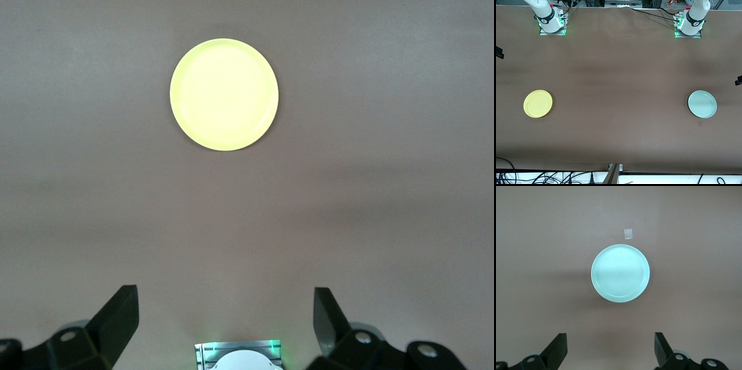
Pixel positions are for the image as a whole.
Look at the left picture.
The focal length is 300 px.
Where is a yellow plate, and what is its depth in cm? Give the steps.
Pixel: (224, 94)
Edges: (224, 38), (224, 150)
Span in pixels = 150 − 38 = 112 px
Actual span ≈ 18.7 cm
Distance from the camera = focal length × actual span / span in pixels = 300 × 18.7 / 112 = 50.1 cm
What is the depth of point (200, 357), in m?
0.68
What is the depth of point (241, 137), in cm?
54.2
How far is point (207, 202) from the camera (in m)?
0.58
